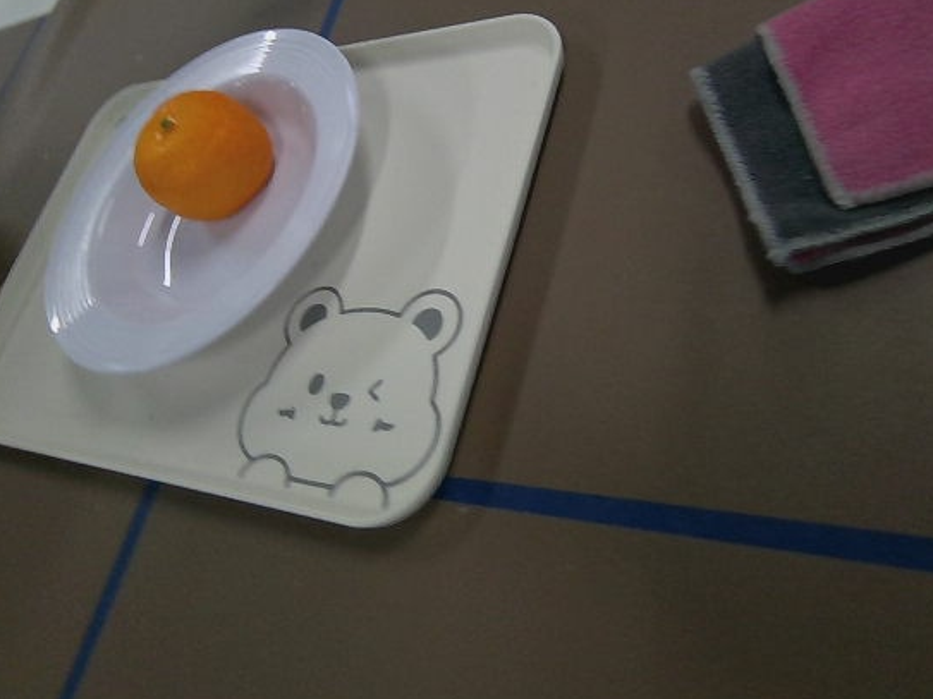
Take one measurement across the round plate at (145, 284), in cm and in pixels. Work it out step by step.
True size ≈ 22.6 cm
Edge pixels: (66, 351), (337, 50)
Apparent size = √((337 − 66)² + (351 − 50)²) = 405 px
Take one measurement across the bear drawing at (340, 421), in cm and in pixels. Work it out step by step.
True size ≈ 8.7 cm
Edge pixels: (327, 489), (363, 307)
Apparent size = √((363 − 327)² + (489 − 307)²) = 186 px
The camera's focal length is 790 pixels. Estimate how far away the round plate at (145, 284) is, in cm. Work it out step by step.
Distance = focal length × true size / apparent size = 790 × 22.6 / 405 = 44.1 cm
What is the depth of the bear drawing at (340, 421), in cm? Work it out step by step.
Distance = focal length × true size / apparent size = 790 × 8.7 / 186 = 37.0 cm
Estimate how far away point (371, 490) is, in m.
0.33
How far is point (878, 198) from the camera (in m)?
0.28
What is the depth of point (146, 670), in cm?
35.1
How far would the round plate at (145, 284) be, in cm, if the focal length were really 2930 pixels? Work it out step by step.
Distance = focal length × true size / apparent size = 2930 × 22.6 / 405 = 163.5 cm
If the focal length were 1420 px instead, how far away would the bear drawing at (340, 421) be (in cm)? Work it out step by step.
Distance = focal length × true size / apparent size = 1420 × 8.7 / 186 = 66.4 cm
